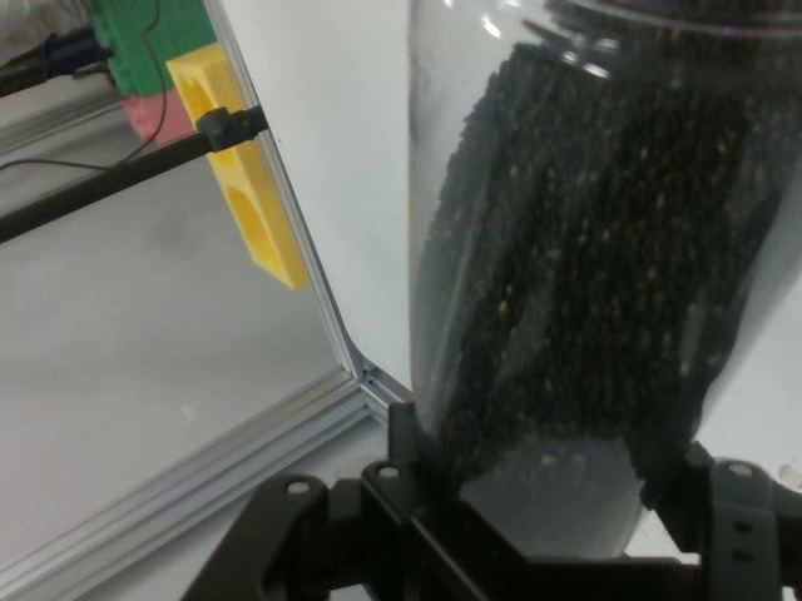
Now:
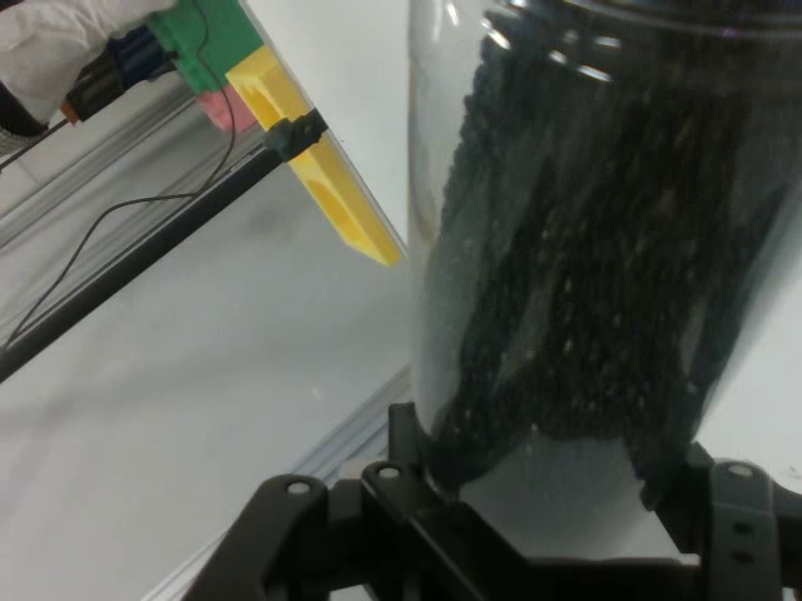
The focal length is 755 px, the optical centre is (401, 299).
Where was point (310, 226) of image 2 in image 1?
[215, 245]
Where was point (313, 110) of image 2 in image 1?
[256, 107]
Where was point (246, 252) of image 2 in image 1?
[141, 258]
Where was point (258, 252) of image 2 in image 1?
[155, 261]
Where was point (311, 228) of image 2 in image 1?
[216, 247]
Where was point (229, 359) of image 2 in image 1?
[99, 363]
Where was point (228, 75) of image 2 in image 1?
[169, 64]
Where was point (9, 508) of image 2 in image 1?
out of view
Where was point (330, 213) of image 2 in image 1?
[244, 226]
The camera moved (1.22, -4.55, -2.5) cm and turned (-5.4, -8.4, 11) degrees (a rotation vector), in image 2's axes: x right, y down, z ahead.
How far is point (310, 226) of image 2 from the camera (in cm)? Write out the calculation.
Match in image 1: (215, 245)
Lens distortion: small
With the camera's turn undone = (215, 245) rotated by (5.4, 8.4, -11) degrees = (314, 201)
Disparity in y = 201 - 226 = -25 px
Pixels from centre = 201 - 299 = -98 px
Depth = (focal length * move down - pixels from centre * move ahead) / disparity = (755 * (-4.55) - (-98) * (-2.5)) / (-25) = (-3435.25 - 245) / (-25) = -3680.25 / (-25) = 147.2 cm
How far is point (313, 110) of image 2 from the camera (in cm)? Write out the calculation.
Match in image 1: (256, 107)
Lens distortion: small
With the camera's turn undone = (256, 107) rotated by (5.4, 8.4, -11) degrees = (325, 56)
Disparity in y = 56 - 110 = -54 px
Pixels from centre = 56 - 299 = -243 px
Depth = (focal length * move down - pixels from centre * move ahead) / disparity = (755 * (-4.55) - (-243) * (-2.5)) / (-54) = (-3435.25 - 607.5) / (-54) = -4042.75 / (-54) = 74.9 cm
